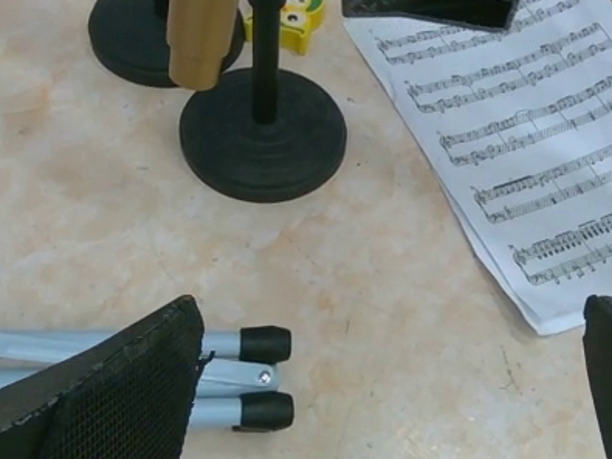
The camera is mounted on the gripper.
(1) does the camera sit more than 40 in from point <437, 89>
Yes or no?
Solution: no
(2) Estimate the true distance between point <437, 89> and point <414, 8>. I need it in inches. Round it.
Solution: 8 in
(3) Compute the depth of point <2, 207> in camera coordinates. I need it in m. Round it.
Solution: 0.43 m
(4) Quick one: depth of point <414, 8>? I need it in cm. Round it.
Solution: 31 cm
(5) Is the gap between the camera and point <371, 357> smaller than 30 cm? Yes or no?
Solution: no
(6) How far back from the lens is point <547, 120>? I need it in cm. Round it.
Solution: 50 cm
